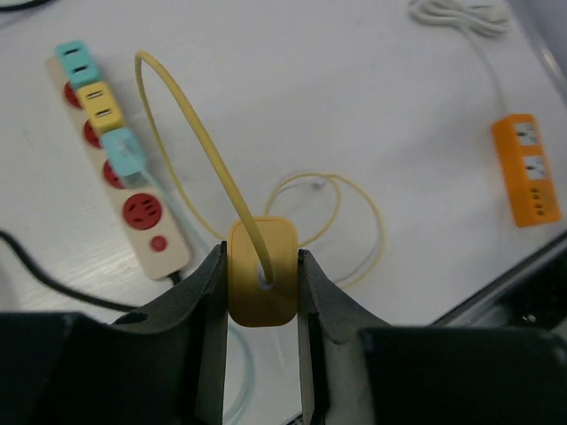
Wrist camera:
From this vantage point, how far off is the surface at column 556, row 230? 501 mm
Work out how far the surface at column 193, row 312 is from the camera's viewpoint. 80 mm
In three-dimensional space, how far apart are the surface at column 193, row 312 and the surface at column 63, row 117? 374 mm
